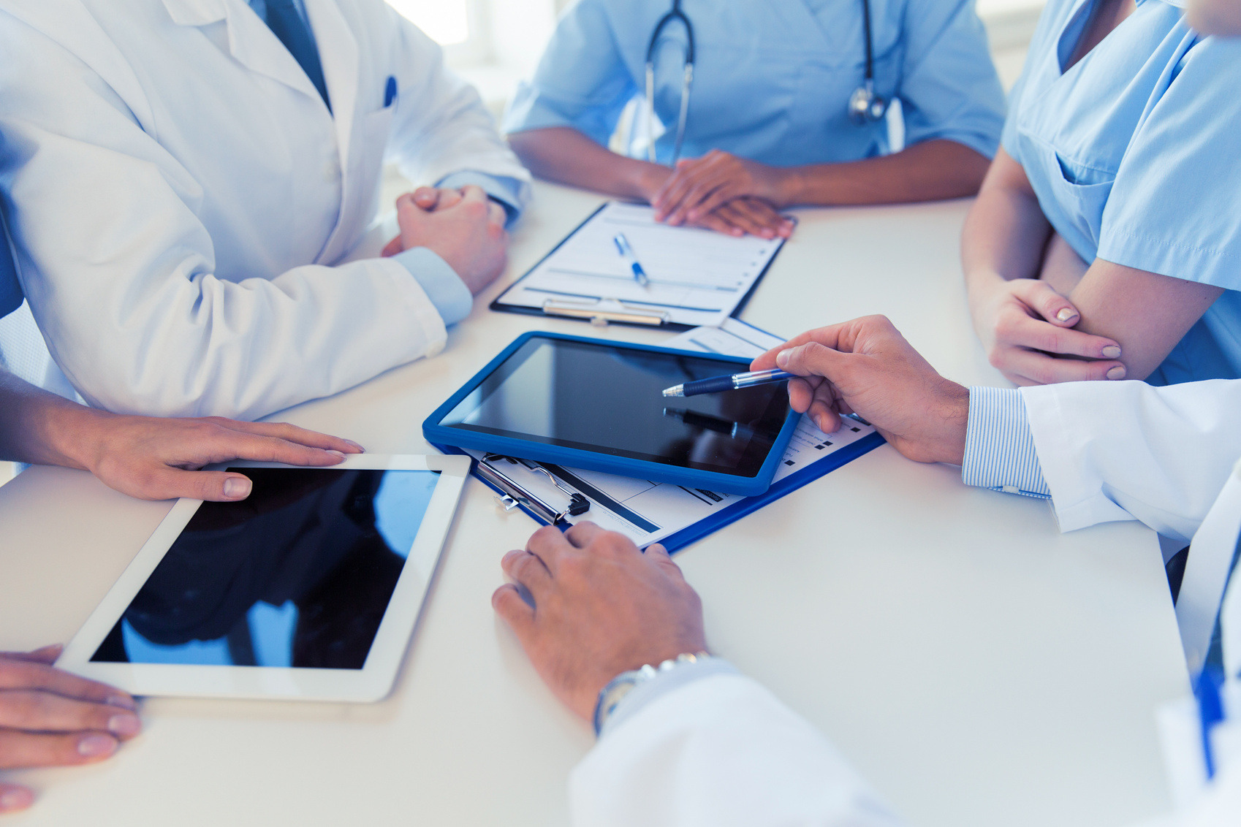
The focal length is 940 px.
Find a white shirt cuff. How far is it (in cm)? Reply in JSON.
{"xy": [664, 687], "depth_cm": 46.6}
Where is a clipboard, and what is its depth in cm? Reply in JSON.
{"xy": [663, 270], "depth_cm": 92.7}
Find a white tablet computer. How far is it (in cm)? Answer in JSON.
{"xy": [281, 584], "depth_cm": 55.7}
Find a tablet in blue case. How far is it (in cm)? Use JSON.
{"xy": [620, 413], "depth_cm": 67.1}
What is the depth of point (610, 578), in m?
0.531
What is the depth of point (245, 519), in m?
0.610
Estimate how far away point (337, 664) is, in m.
0.512
